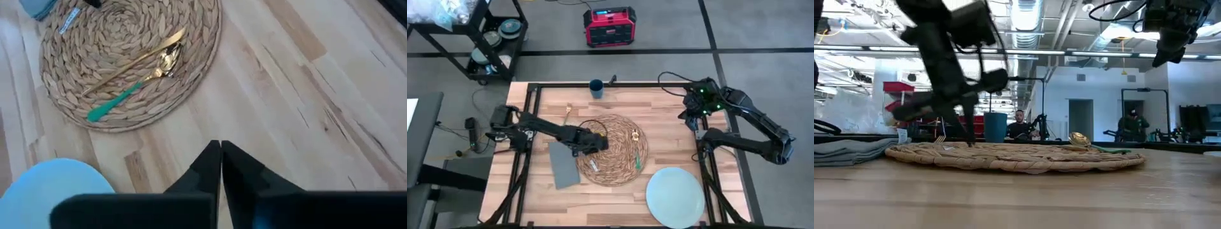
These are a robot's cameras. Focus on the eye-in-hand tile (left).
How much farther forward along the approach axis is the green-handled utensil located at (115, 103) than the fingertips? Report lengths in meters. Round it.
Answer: 0.23m
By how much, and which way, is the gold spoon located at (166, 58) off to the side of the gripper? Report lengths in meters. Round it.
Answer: 0.07m to the left
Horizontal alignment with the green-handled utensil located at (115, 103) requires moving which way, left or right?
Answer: left
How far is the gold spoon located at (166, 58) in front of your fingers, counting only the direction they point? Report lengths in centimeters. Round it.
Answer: 26cm
